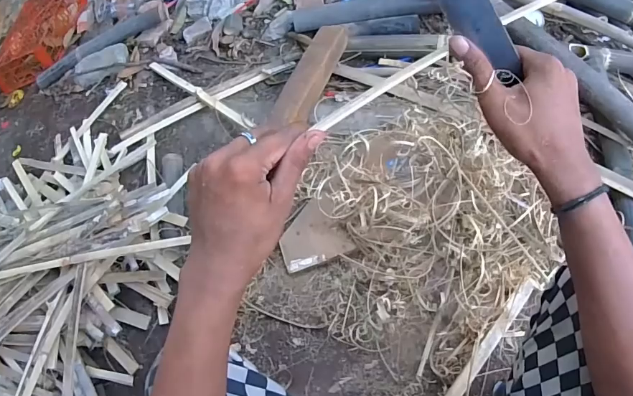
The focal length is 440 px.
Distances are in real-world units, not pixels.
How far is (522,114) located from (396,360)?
1.685 ft

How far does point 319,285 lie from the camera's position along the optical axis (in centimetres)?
77.2

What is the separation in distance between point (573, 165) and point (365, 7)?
920 millimetres

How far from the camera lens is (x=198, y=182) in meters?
0.322

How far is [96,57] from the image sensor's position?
3.931 ft

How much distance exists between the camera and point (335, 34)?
0.960m

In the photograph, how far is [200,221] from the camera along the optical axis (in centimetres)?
32.4

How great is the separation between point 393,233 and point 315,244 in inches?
5.69

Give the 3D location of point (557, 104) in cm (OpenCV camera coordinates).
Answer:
(18.1, -7.8, 30.1)

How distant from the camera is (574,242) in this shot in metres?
0.303

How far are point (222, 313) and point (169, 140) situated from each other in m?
0.772

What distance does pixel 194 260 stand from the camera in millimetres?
328

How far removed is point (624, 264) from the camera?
28.3cm

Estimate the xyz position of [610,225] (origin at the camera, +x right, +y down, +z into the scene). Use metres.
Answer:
(0.225, 0.016, 0.286)

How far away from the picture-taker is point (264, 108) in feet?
3.276

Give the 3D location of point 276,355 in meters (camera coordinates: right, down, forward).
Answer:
(-0.077, 0.270, 0.736)
